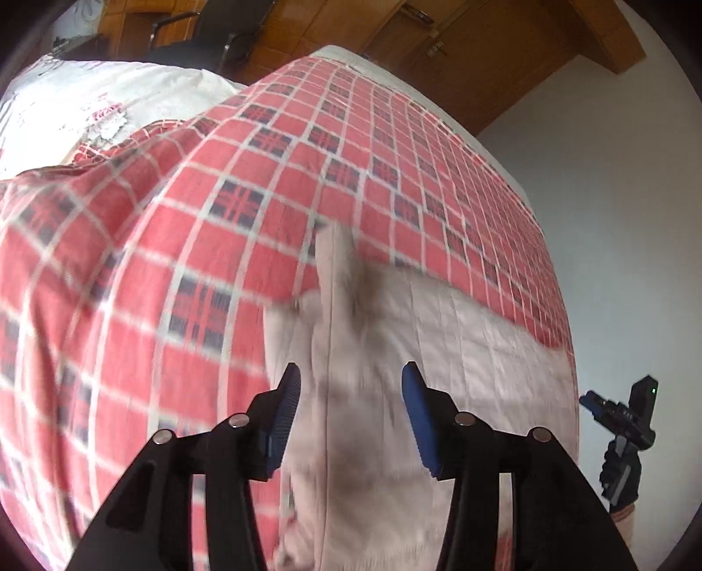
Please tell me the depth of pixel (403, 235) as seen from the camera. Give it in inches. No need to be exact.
about 13 inches
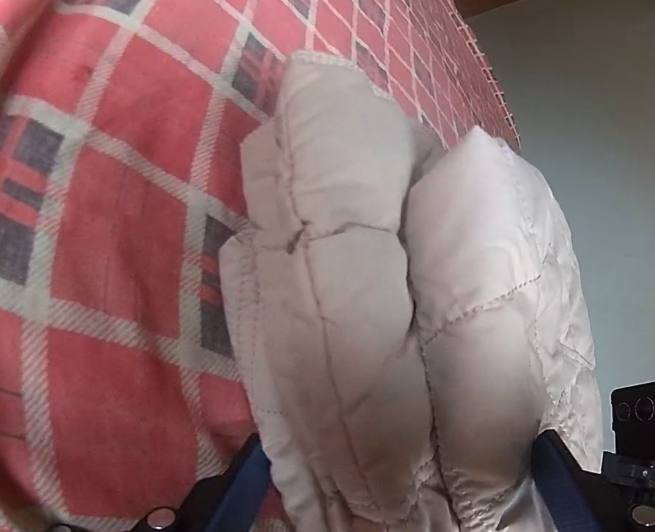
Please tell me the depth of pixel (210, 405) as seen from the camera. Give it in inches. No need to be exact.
about 4 inches
